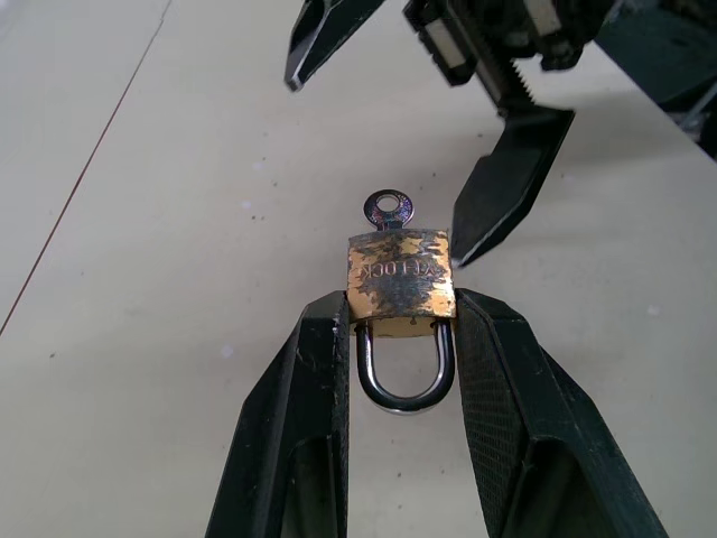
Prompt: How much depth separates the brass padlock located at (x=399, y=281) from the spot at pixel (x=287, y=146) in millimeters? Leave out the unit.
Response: 174

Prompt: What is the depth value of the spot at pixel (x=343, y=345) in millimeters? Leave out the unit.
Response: 80

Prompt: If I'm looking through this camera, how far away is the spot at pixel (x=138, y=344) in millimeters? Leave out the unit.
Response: 182

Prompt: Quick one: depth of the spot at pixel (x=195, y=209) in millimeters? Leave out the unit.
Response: 234

